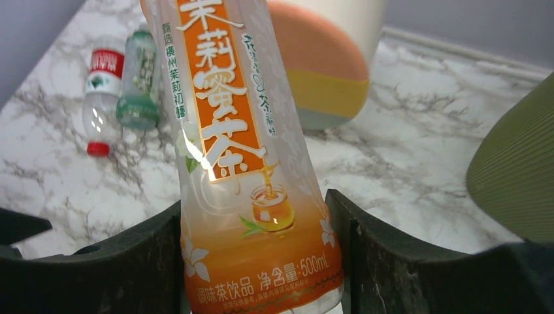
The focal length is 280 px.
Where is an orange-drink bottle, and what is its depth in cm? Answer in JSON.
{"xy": [262, 258], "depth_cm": 8.7}
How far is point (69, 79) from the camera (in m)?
0.57
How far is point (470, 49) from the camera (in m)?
0.49
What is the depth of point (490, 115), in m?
0.46
